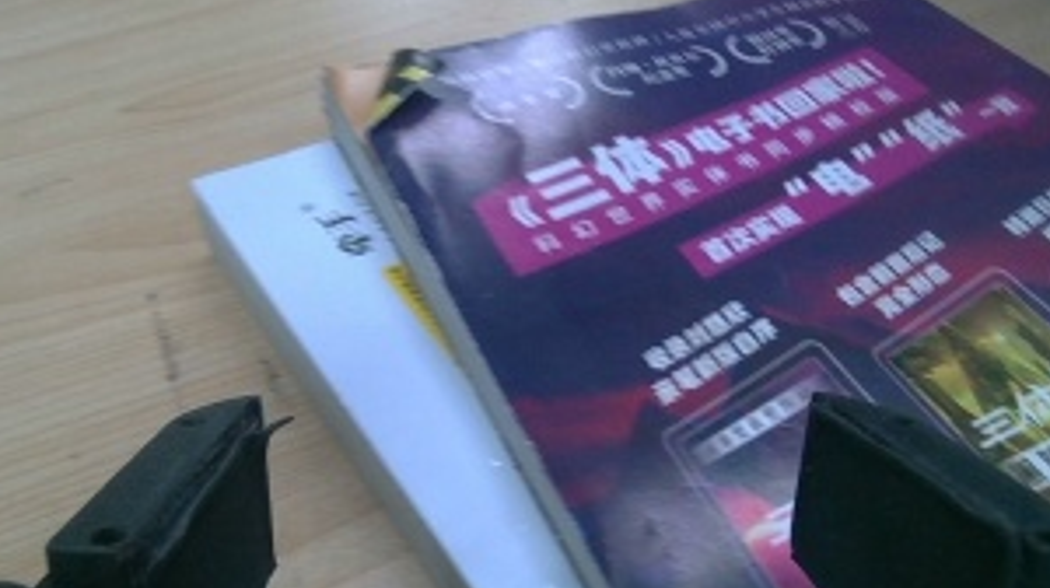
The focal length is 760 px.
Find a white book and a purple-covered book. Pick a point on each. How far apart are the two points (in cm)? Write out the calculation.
White book: pixel (411, 414), depth ≈ 14.5 cm
Purple-covered book: pixel (796, 278), depth ≈ 15.7 cm
Gap in the image plane ≈ 8.4 cm
Depth gap = 15.7 - 14.5 = 1.2 cm
Straight-line distance = sqrt(gap in the image plane^2 + depth gap^2) = sqrt(8.4^2 + 1.2^2) = 8.5 cm
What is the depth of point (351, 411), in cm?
14.5
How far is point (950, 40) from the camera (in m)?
0.21
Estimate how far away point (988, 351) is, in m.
0.15
